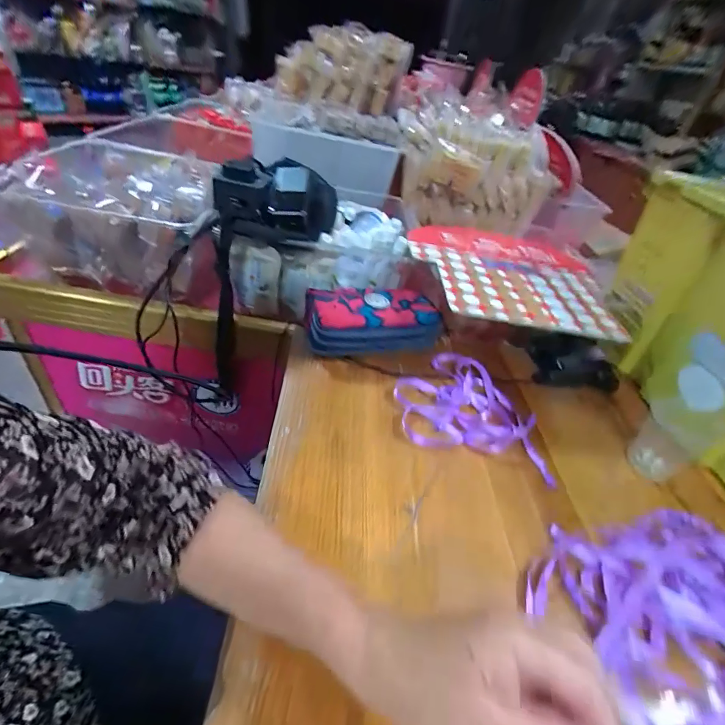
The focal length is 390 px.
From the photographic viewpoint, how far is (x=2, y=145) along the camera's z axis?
1845mm

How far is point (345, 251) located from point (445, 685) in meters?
0.491

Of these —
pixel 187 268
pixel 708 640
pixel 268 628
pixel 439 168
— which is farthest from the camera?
pixel 439 168

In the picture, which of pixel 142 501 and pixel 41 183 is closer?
pixel 142 501

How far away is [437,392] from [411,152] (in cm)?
55.3

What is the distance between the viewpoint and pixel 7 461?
0.204m

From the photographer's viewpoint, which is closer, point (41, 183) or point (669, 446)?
point (669, 446)

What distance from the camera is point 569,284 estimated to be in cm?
56.1

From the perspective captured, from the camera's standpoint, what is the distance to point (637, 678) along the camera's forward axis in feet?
0.895

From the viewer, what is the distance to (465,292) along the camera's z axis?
0.488 metres

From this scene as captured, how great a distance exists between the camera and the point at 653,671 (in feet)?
0.905

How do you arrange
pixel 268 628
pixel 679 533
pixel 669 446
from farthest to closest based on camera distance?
pixel 669 446, pixel 679 533, pixel 268 628

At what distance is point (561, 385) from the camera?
54.0cm

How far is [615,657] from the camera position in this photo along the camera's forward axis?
0.918ft

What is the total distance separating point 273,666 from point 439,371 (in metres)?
0.345

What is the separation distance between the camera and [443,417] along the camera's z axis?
44.6 centimetres

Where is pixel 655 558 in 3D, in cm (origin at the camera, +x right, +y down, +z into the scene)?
(25.2, 16.8, 33.8)

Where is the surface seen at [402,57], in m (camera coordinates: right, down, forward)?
(0.102, -0.776, 0.998)

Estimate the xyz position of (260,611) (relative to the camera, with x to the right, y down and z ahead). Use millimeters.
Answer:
(-63, 155, 244)

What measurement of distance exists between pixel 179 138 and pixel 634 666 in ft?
5.365

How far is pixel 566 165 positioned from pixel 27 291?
3.521 feet

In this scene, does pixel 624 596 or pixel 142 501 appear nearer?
pixel 142 501

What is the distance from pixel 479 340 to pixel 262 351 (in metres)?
0.323
